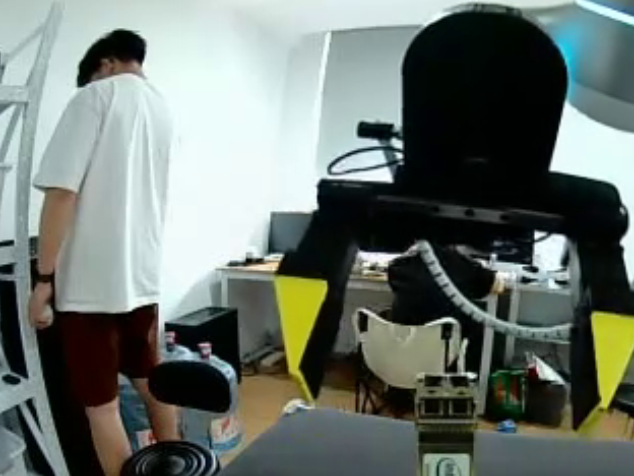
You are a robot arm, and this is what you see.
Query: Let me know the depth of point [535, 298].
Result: 2.37 metres
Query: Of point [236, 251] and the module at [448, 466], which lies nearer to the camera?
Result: The module at [448, 466]
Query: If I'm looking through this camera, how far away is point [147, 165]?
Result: 1.24 metres
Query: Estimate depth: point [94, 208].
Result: 1.09 metres
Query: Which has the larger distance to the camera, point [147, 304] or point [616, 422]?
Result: Point [616, 422]
